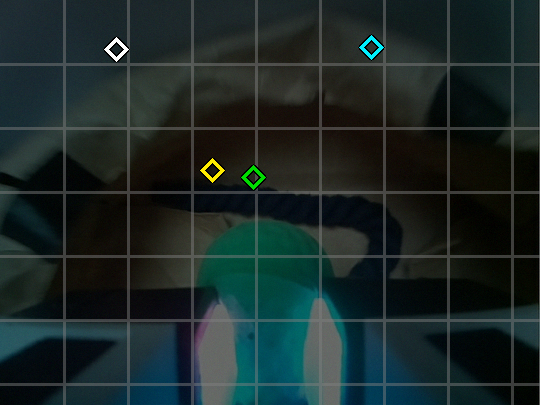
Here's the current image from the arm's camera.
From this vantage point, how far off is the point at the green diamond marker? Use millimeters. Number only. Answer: 170
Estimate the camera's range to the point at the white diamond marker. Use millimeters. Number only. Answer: 172
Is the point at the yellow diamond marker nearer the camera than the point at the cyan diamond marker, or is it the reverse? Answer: point at the cyan diamond marker
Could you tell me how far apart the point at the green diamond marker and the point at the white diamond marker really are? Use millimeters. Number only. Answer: 122
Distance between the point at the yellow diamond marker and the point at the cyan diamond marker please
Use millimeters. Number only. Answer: 115
